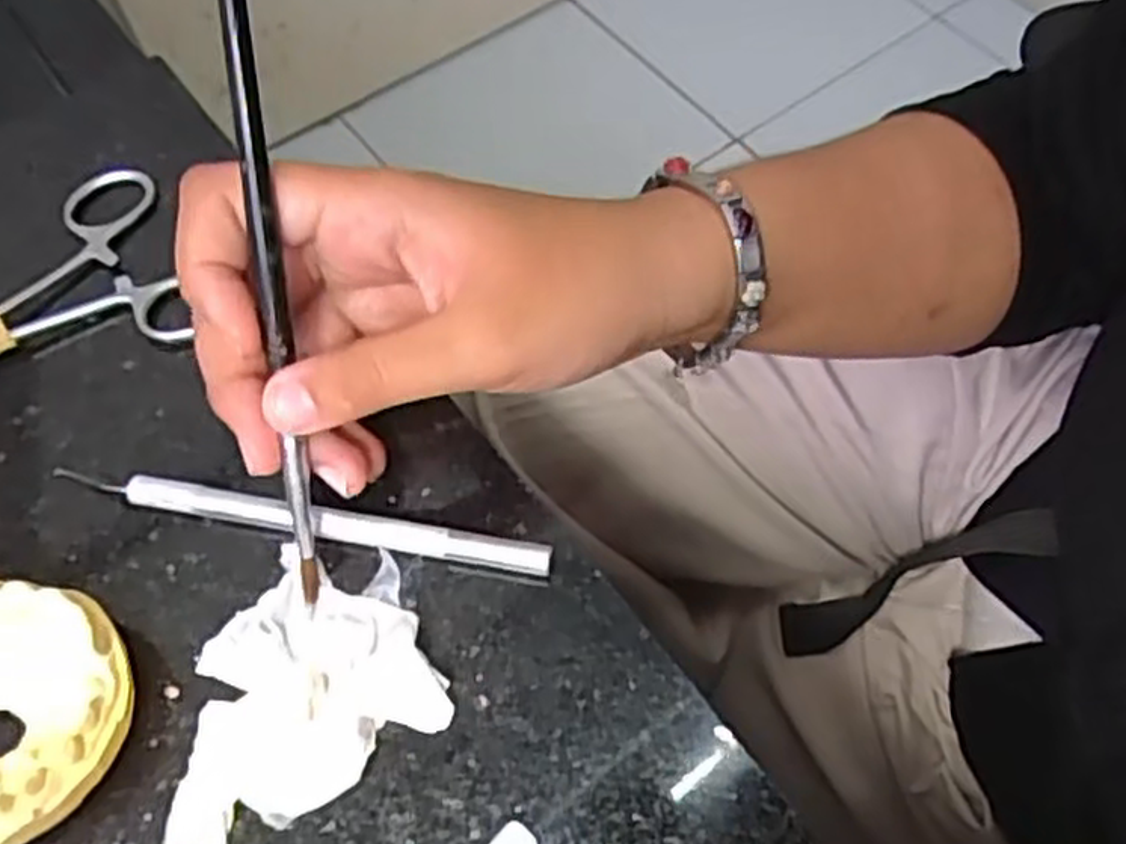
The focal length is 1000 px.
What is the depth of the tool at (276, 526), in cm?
26.4
